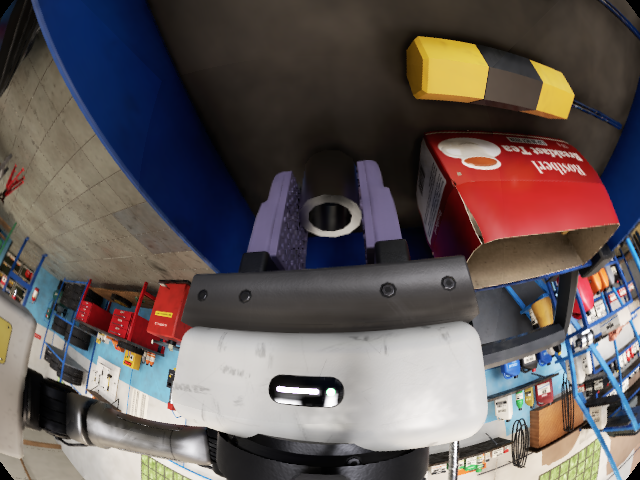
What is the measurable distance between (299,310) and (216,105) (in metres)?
0.123

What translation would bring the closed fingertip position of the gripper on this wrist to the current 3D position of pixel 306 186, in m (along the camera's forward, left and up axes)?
(-0.011, 0.013, 0.001)

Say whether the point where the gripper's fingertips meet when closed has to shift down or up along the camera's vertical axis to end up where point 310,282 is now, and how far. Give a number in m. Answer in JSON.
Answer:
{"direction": "down", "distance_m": 0.039}

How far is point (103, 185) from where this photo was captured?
3.728 ft

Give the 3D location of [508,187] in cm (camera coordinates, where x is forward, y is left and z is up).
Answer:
(8.5, -9.0, 2.5)

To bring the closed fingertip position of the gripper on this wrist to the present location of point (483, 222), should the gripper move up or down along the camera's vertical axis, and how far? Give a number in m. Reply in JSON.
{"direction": "down", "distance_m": 0.019}

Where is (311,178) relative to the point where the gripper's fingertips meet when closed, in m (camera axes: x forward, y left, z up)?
(-0.012, 0.010, 0.005)

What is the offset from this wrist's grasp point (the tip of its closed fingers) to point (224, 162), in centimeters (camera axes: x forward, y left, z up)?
(1.9, 7.2, 2.7)

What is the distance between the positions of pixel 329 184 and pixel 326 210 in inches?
1.09

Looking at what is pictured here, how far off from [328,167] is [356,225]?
0.110ft

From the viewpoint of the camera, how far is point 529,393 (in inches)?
47.79

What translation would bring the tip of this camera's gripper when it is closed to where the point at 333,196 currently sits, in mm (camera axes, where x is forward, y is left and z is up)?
(-23, 0, -7)

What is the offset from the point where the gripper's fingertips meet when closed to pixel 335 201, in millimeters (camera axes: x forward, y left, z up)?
(-20, -1, -9)

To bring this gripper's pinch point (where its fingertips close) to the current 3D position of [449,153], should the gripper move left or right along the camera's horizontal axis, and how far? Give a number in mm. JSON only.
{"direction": "right", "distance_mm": 62}

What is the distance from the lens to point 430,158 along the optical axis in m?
0.116

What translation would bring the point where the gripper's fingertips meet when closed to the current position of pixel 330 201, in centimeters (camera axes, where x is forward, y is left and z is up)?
(-2.0, 0.1, -0.9)

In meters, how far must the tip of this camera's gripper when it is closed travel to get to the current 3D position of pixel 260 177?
0.059

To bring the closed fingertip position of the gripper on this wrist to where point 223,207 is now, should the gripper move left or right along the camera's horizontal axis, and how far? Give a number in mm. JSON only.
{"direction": "left", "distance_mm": 71}

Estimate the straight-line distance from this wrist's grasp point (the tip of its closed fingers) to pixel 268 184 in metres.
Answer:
0.057

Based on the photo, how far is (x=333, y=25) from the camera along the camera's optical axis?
78 millimetres
